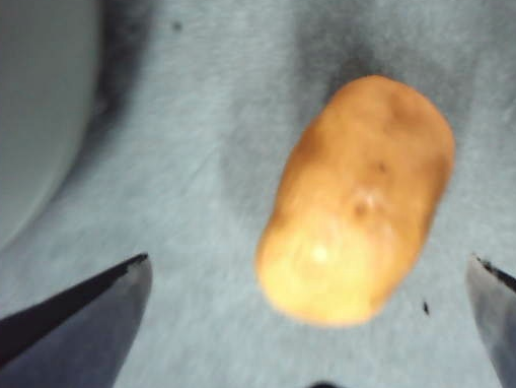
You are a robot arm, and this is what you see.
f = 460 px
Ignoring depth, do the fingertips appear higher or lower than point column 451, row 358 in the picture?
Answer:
Higher.
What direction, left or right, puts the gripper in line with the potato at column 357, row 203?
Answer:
Right.
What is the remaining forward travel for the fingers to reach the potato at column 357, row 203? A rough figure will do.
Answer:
0.02 m.
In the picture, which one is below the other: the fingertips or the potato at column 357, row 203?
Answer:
The fingertips.
